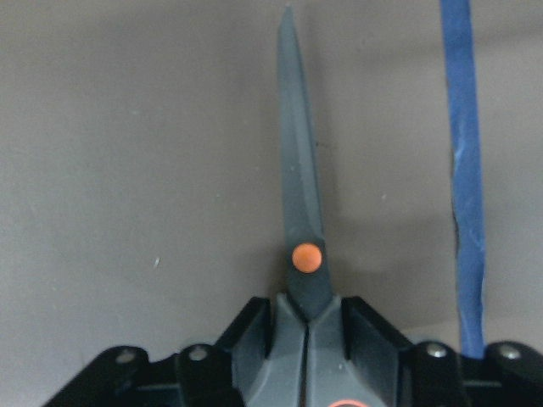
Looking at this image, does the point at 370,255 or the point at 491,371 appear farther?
the point at 370,255

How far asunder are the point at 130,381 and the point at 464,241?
0.399ft

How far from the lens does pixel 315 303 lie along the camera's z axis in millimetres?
135

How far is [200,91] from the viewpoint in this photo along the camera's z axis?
13.8 centimetres

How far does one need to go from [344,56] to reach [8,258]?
14.4cm

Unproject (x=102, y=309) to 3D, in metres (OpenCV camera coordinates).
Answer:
(-0.067, 0.041, 0.151)

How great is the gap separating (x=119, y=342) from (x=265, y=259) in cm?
6.7

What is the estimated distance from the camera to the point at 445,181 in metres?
0.143

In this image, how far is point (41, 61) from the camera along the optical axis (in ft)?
0.446

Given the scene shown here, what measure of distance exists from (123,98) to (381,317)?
113 mm

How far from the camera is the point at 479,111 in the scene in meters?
0.139

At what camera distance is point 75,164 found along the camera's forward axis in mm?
142

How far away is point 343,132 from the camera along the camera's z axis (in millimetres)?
140

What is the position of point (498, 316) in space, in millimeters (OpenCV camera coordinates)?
(87, 44, 152)

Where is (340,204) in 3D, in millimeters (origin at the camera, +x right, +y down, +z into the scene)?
(24, 1, 145)

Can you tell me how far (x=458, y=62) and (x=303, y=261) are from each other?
88mm

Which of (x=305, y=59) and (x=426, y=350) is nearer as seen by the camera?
(x=426, y=350)

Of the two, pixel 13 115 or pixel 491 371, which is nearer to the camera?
pixel 491 371

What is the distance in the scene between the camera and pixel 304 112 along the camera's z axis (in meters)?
0.137

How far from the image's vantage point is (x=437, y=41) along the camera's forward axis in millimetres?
135

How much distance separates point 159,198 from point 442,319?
0.117 m
